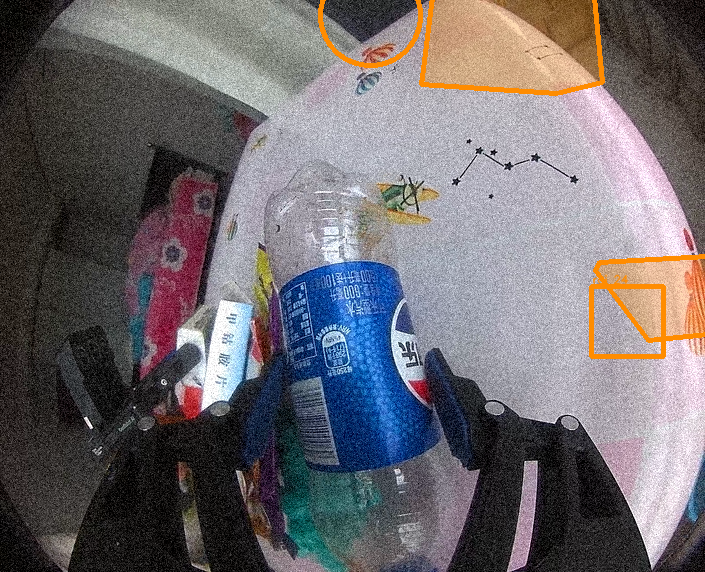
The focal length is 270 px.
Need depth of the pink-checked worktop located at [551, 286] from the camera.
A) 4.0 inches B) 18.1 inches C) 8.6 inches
A)
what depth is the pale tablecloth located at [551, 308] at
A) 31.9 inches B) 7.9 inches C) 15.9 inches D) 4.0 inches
D)
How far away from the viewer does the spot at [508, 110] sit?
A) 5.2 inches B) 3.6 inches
A)
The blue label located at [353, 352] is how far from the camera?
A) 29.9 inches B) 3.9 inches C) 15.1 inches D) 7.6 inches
B)
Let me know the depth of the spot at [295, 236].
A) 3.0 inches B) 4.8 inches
B)
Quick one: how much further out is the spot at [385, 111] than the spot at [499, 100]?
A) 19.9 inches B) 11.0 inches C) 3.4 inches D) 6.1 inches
C)
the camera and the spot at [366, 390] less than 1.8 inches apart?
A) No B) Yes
A)
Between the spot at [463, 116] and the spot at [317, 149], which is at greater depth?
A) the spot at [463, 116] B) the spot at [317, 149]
B)
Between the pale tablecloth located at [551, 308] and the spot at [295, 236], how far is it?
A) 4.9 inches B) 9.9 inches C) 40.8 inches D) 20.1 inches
A)
